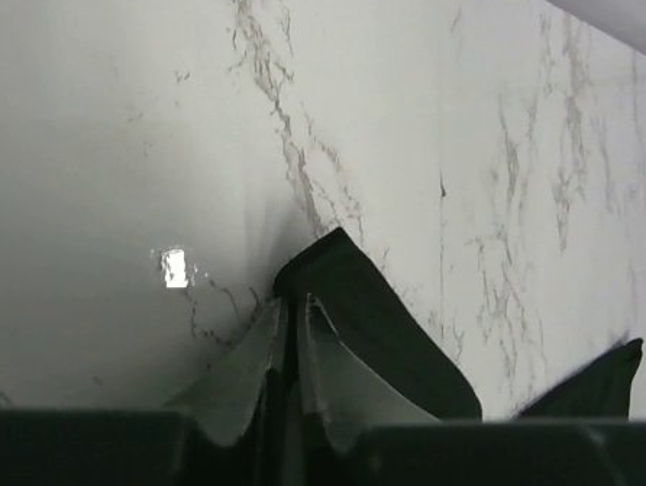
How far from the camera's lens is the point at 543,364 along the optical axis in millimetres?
332

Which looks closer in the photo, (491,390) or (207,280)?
(207,280)

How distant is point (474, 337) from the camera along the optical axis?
25.4 centimetres

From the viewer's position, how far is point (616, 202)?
0.44 metres

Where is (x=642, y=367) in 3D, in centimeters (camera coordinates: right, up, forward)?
(31.1, -12.1, 56.5)

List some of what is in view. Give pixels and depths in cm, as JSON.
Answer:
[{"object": "marble table", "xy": [44, 103], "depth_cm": 10.1}]

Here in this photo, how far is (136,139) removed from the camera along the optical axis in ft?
0.38

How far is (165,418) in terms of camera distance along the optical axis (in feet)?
0.11

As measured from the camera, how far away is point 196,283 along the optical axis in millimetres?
132

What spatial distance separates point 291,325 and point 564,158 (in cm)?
26.5

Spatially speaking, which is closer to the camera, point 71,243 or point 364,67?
point 71,243

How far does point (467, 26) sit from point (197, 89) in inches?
5.60

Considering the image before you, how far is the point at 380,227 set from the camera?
190mm

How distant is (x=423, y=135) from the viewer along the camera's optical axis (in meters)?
0.21

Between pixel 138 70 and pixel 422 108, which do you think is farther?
pixel 422 108

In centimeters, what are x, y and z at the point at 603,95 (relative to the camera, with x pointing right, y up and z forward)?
(18.9, 10.0, 38.9)

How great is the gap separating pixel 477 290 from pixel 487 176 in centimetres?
5.1

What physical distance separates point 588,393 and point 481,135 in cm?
23.7
